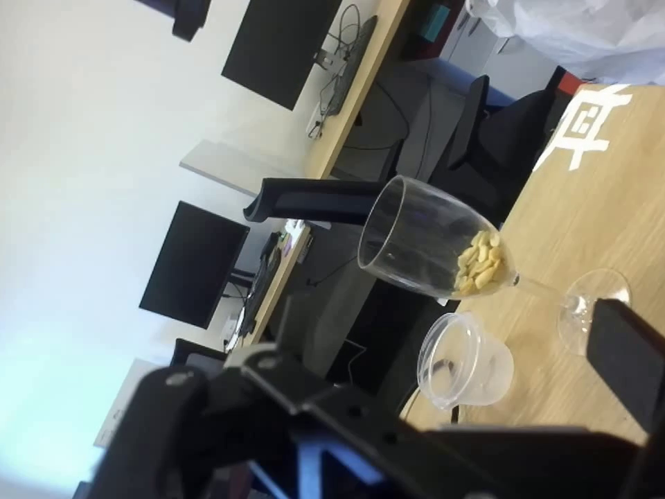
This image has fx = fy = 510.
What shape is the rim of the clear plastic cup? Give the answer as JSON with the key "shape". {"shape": "round"}
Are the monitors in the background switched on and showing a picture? No, they're dark.
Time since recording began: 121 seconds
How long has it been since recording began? 121 seconds
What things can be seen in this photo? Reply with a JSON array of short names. ["stemmed glass", "clear plastic cup", "wooden table", "monitors", "desk", "white plastic bag", "cables", "black gripper parts"]
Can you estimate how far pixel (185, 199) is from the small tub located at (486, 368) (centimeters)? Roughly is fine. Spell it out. two hundred sixty-eight centimetres
